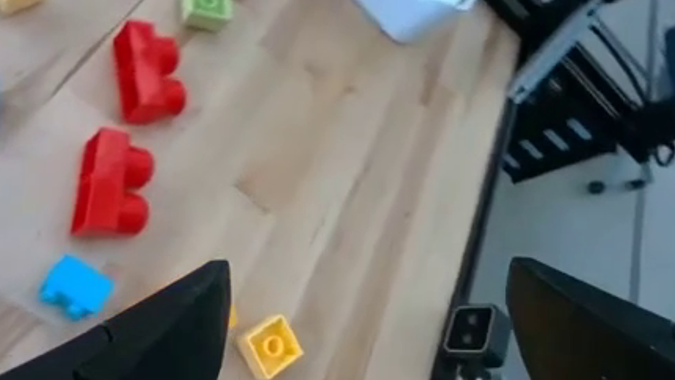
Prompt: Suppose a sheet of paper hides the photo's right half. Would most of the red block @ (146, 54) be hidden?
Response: no

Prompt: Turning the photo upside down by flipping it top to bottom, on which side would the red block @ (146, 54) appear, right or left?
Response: left

